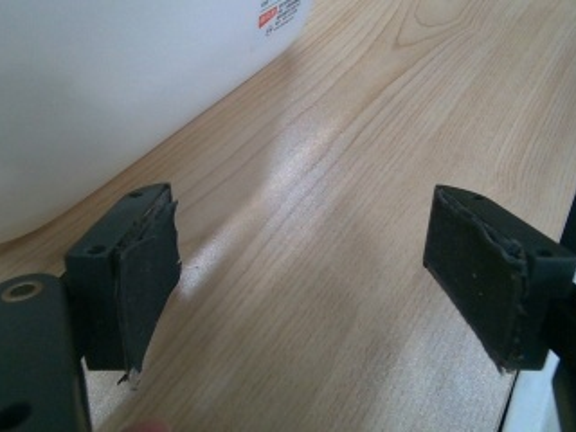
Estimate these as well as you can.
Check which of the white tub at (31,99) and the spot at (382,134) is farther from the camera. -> spot at (382,134)
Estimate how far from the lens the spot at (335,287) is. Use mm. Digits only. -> 125
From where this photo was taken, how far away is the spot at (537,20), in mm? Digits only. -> 240
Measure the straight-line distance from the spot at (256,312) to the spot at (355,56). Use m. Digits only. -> 0.132
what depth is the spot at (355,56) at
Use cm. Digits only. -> 18.6
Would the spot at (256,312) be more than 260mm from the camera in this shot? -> No.
